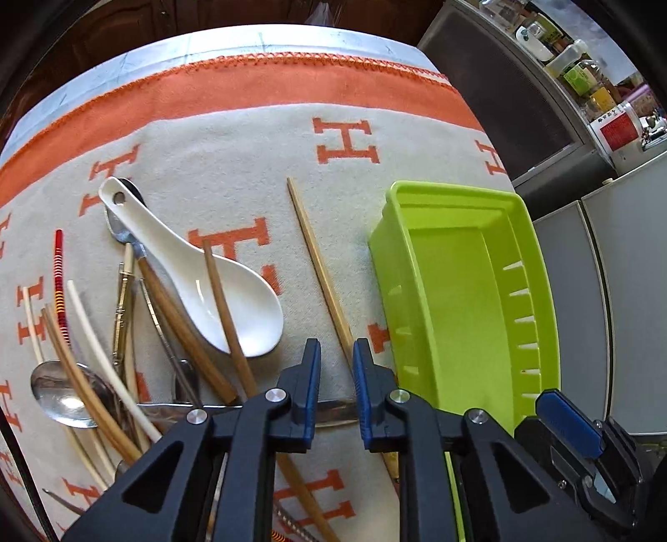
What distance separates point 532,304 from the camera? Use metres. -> 0.142
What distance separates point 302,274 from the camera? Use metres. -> 0.137
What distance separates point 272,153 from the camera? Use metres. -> 0.147
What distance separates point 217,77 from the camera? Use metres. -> 0.150
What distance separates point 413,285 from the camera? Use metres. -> 0.104
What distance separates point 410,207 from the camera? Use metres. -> 0.128
